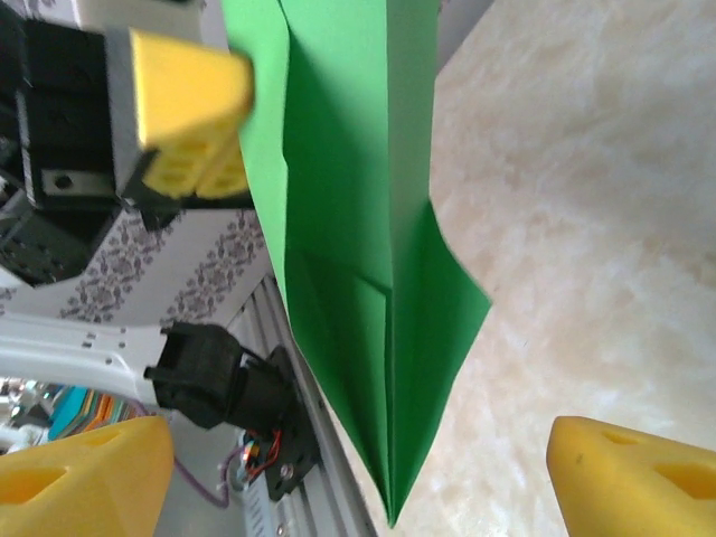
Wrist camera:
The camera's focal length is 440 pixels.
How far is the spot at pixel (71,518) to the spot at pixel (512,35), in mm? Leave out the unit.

640

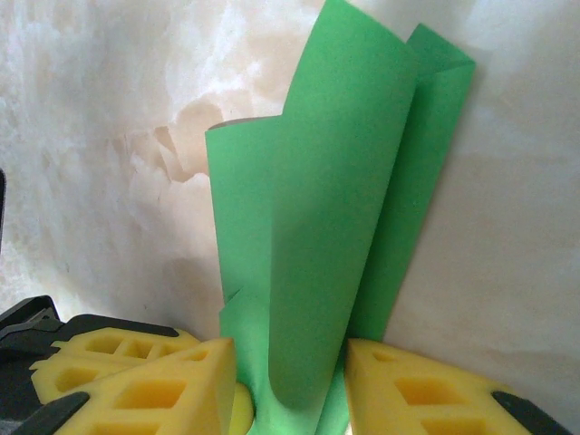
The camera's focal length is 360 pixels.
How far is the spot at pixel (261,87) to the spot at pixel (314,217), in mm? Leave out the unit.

47

